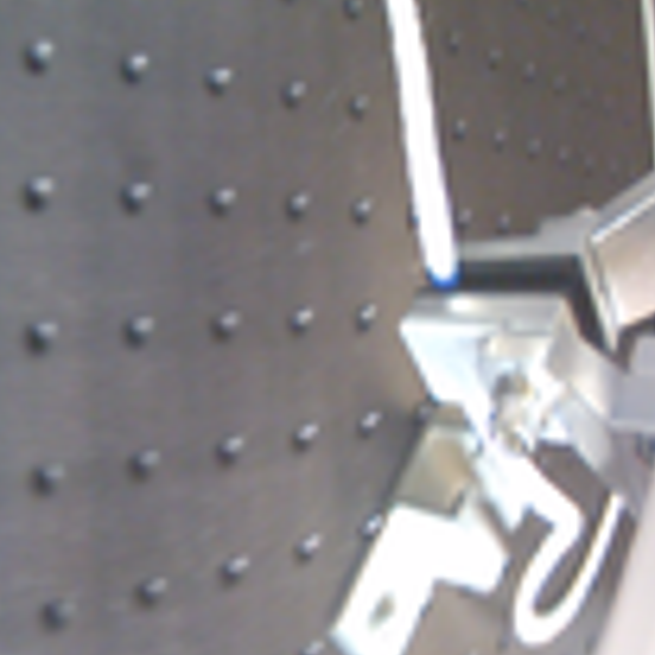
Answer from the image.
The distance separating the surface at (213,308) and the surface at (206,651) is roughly 6.7 cm.
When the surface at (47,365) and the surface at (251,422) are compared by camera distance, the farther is the surface at (251,422).
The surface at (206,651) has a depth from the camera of 16.7 cm.
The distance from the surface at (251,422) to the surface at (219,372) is 1.4 cm.
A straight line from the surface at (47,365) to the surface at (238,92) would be 7.3 cm long.
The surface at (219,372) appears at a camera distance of 17.0 cm.
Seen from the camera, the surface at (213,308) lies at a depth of 16.9 cm.
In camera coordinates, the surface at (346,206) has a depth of 19.8 cm.
